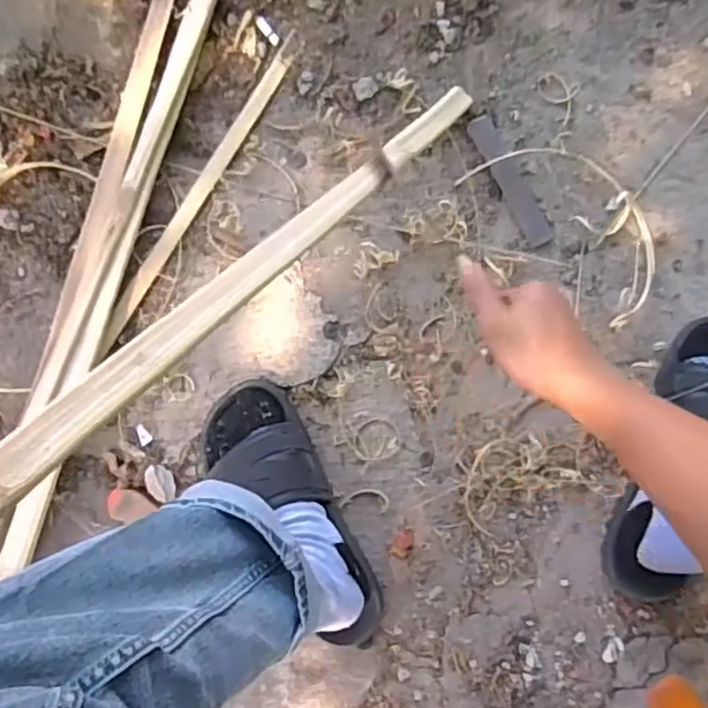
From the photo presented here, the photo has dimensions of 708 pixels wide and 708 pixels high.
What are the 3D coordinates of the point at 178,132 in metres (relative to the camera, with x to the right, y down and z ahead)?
(-0.191, -0.234, 0.780)

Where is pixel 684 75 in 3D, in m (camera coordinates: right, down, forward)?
(0.345, -0.283, 0.743)

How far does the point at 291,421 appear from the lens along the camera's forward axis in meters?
0.696

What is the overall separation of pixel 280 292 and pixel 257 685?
40.8cm

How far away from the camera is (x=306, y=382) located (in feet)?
2.375

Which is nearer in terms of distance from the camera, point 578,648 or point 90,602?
point 90,602

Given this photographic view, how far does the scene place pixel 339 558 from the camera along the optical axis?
2.015 ft

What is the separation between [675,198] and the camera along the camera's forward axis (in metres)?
0.723

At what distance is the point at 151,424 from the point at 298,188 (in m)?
0.297

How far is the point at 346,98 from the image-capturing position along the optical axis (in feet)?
2.524

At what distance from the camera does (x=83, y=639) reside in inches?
13.03

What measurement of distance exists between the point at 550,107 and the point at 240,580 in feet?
1.882

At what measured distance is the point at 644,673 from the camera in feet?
2.125

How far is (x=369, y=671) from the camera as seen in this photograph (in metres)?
0.669

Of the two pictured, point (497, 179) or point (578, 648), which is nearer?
point (578, 648)

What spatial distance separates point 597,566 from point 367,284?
1.241ft

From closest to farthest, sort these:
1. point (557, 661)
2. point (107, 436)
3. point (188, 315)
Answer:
point (188, 315) → point (557, 661) → point (107, 436)

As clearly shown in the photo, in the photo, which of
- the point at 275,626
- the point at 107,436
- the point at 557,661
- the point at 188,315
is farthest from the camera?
the point at 107,436

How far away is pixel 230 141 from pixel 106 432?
0.342 meters

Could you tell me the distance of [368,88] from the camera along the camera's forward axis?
0.767 metres

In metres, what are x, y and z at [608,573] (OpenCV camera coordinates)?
(0.260, 0.228, 0.674)

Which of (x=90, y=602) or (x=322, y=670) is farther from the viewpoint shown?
(x=322, y=670)

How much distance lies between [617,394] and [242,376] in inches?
16.21
